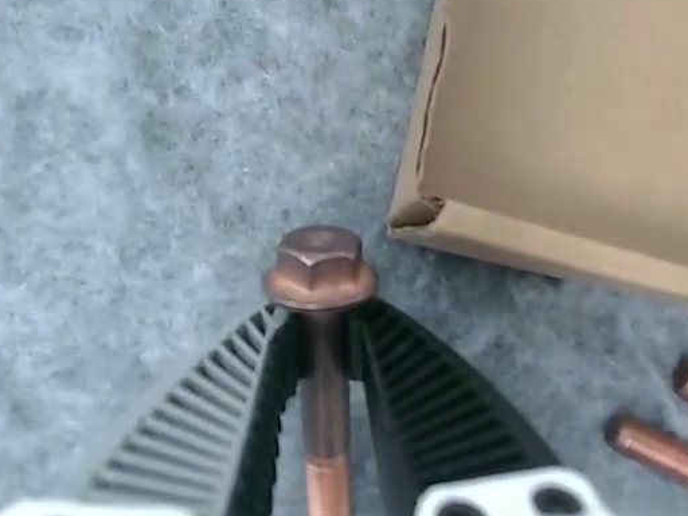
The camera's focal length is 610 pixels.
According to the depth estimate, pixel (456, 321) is 15.8 centimeters from the camera.
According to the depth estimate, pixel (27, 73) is 16.5 centimeters from the camera.
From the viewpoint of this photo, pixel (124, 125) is 16.2 centimeters away.
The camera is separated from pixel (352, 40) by 16.8 centimeters.
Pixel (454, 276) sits 15.9 centimeters from the camera.
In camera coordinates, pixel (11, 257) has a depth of 15.8 centimeters.
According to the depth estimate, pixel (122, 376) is 15.5 centimeters from the camera.
